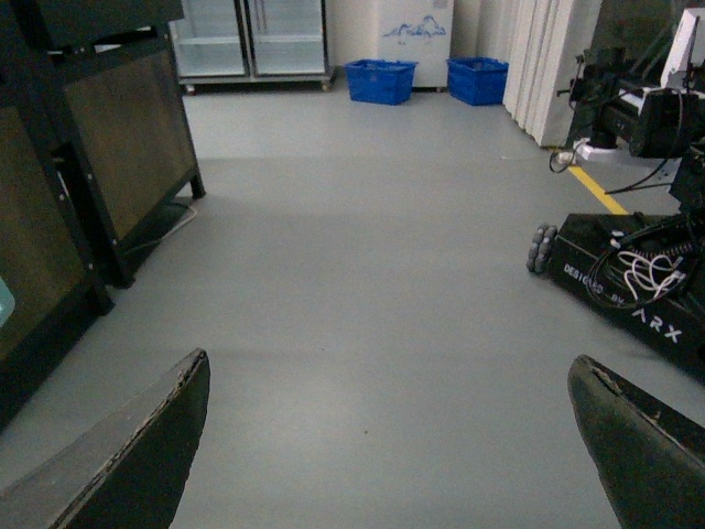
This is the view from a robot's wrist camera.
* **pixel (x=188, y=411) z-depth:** 0.087 meters
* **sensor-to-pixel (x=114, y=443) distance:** 0.069 meters
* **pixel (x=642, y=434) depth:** 0.076 meters
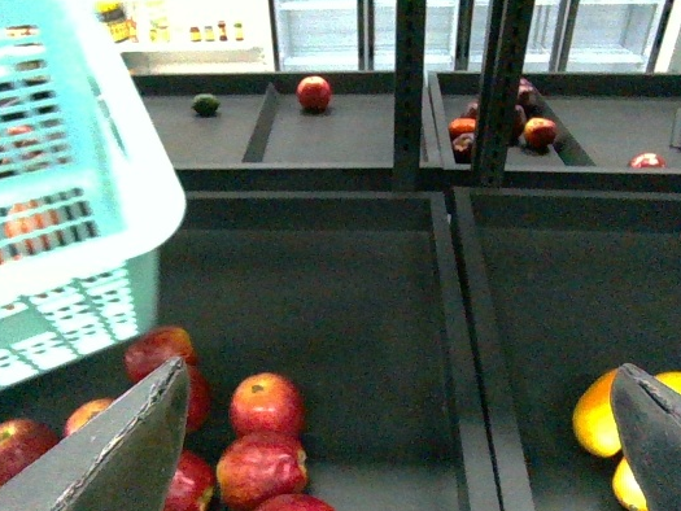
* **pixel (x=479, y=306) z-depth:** 0.655 meters
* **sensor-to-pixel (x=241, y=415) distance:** 0.510 meters
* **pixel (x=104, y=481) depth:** 0.072 meters
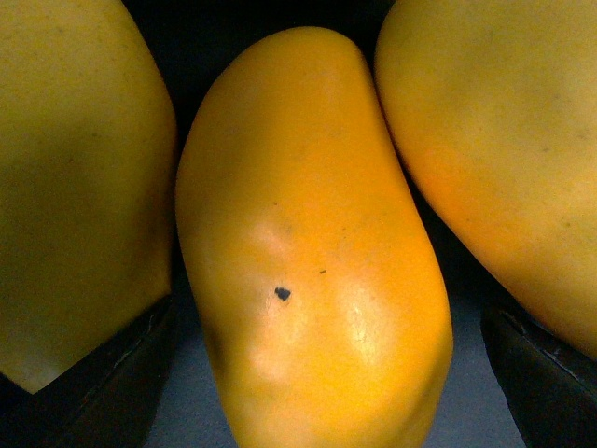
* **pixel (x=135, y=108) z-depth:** 0.080 meters
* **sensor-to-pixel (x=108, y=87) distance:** 0.075 meters
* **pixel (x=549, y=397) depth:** 0.076 meters
